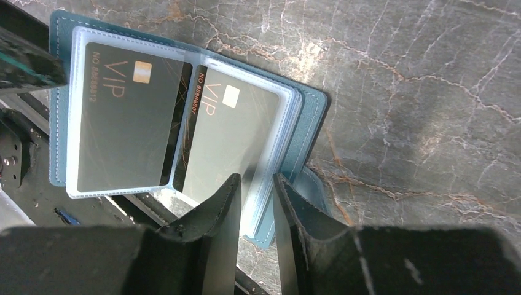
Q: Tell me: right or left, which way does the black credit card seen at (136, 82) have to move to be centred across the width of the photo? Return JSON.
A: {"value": "right"}
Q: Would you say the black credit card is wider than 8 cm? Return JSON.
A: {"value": false}
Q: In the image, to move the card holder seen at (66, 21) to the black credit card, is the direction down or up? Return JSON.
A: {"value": "down"}
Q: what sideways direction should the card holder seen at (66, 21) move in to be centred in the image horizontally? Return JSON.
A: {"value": "right"}
